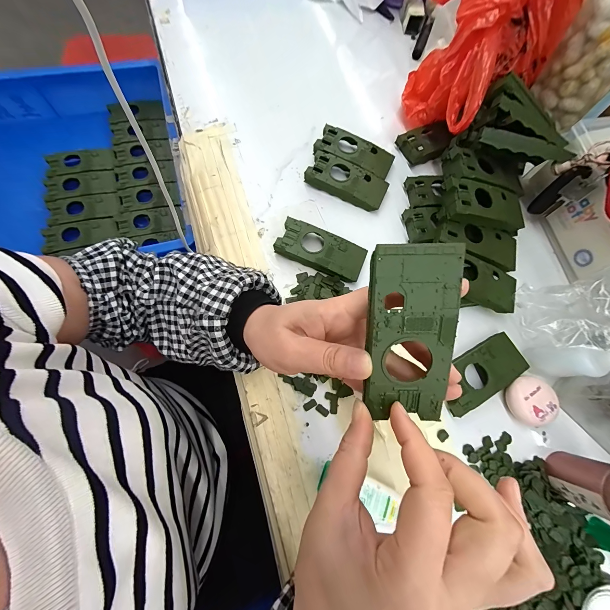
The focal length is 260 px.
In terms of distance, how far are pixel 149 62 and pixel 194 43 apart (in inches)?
3.16

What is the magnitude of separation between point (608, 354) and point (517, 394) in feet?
0.259

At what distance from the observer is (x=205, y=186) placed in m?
0.337

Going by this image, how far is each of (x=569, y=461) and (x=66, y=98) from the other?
861 mm

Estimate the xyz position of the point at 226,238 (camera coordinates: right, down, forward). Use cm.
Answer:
(-9.6, -8.2, 31.9)

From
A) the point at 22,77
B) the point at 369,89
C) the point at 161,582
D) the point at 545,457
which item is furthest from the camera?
the point at 369,89

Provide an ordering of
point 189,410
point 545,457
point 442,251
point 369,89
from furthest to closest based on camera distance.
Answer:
point 369,89
point 189,410
point 545,457
point 442,251

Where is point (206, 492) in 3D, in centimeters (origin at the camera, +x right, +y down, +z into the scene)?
(-11.6, 22.2, 30.9)

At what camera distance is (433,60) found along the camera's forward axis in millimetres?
349

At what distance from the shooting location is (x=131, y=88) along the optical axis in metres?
0.464

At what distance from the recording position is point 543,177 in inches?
13.76

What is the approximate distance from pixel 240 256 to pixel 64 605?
0.936ft

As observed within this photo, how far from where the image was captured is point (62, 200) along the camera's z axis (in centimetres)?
41.9

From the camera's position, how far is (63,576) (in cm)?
14.5

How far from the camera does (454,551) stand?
11.4 centimetres

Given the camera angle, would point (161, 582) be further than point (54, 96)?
No

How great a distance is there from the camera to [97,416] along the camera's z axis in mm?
193

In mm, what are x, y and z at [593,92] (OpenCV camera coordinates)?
(345, -254, 313)

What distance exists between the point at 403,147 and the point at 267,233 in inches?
9.11

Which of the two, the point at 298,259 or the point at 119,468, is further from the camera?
the point at 298,259

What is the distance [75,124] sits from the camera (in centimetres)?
49.0

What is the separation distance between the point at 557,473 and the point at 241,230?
42.0 cm

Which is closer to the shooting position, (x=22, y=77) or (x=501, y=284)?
(x=501, y=284)
